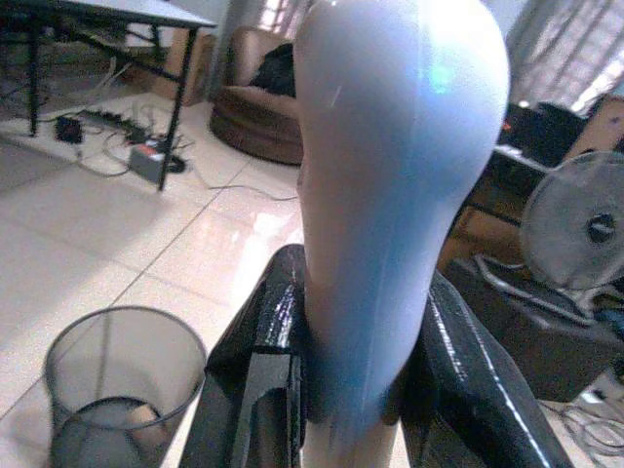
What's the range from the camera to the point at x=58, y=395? ~646 millimeters
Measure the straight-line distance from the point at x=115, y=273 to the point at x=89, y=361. ~402 millimeters
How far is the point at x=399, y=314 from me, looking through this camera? ~59 millimeters
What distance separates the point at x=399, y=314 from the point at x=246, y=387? ~24 millimeters
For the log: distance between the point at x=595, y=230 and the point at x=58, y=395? ~1341 millimeters
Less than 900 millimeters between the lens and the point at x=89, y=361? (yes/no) Yes
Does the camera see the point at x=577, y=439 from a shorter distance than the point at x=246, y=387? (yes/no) No
